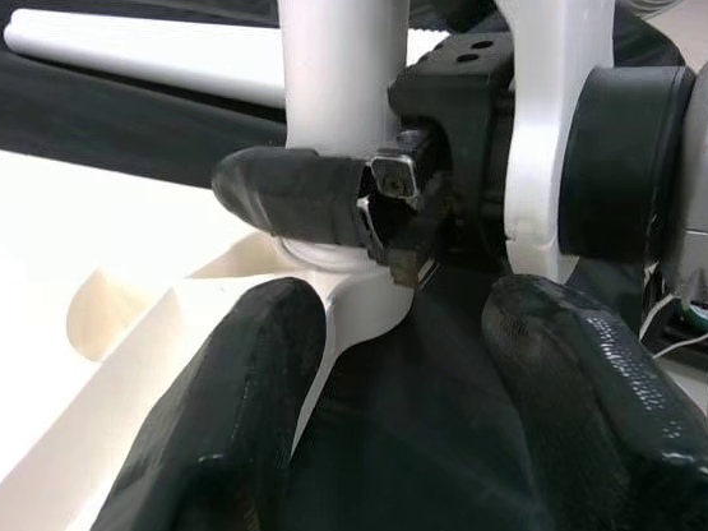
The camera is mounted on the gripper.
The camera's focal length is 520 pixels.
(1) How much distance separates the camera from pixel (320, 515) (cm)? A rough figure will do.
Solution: 14 cm
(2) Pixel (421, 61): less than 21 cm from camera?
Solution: yes
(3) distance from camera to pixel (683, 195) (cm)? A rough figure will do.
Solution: 10 cm
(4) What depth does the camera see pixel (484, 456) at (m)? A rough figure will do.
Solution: 0.16 m
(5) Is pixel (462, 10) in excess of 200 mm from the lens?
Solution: no
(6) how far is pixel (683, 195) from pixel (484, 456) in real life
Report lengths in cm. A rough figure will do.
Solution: 10 cm
